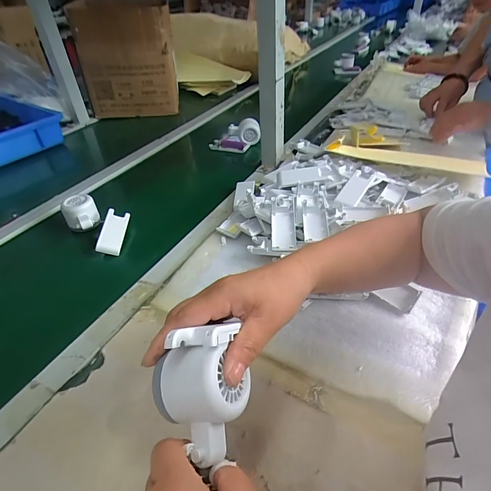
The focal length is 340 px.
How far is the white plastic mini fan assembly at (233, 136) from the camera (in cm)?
88.6
